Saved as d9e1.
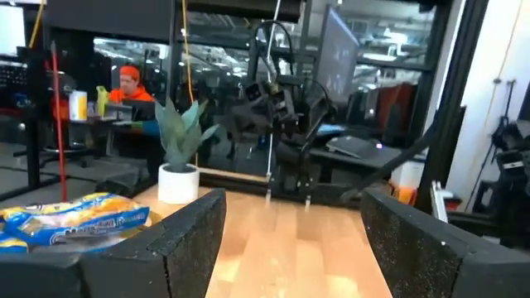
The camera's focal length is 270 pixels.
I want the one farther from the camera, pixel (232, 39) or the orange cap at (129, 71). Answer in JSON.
{"estimate": "pixel (232, 39)"}

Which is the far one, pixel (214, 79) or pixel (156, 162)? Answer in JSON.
{"estimate": "pixel (214, 79)"}

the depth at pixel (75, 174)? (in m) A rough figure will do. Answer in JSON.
{"estimate_m": 2.9}

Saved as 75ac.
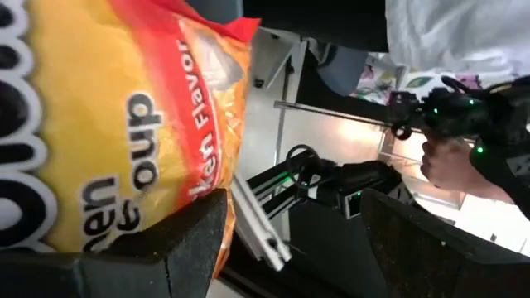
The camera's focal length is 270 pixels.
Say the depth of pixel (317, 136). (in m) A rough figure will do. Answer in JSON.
{"estimate_m": 2.4}

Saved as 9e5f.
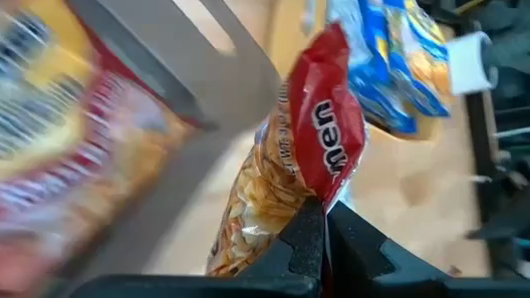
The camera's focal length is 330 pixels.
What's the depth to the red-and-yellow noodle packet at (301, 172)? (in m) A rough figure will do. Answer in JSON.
{"estimate_m": 0.1}

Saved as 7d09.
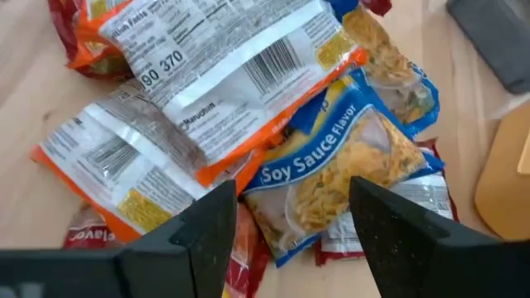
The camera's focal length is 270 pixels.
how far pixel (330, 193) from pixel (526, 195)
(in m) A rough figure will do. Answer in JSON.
{"estimate_m": 0.2}

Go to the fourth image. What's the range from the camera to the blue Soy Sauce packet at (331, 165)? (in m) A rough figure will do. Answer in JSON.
{"estimate_m": 0.2}

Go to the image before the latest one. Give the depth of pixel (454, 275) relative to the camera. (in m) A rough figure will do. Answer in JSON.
{"estimate_m": 0.5}

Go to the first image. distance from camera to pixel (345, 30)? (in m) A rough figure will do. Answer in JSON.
{"estimate_m": 1.2}

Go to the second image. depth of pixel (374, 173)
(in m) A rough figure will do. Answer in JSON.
{"estimate_m": 0.4}

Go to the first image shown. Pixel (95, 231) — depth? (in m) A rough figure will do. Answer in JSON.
{"estimate_m": 0.3}

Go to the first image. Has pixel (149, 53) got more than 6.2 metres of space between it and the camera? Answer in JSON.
{"estimate": false}

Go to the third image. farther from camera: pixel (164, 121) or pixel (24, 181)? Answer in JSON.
{"estimate": "pixel (164, 121)"}

